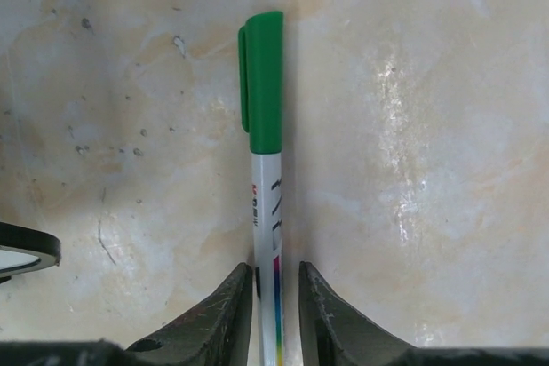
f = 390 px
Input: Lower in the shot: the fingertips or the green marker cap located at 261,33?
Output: the fingertips
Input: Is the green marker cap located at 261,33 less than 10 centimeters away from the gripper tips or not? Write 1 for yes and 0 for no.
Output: 1
